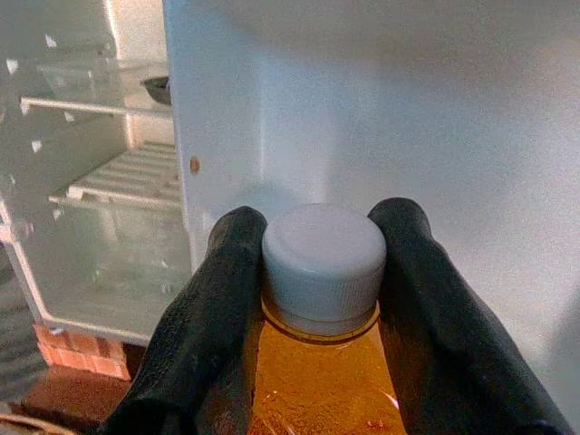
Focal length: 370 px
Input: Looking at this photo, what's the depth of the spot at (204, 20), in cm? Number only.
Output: 26.2
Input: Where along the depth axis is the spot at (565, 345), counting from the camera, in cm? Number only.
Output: 20.7
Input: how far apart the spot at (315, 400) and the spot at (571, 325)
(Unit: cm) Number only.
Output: 19.1
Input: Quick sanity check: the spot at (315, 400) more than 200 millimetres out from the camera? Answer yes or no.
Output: No.
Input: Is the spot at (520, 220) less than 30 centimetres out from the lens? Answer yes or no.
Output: Yes.
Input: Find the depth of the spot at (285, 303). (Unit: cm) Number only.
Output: 7.6
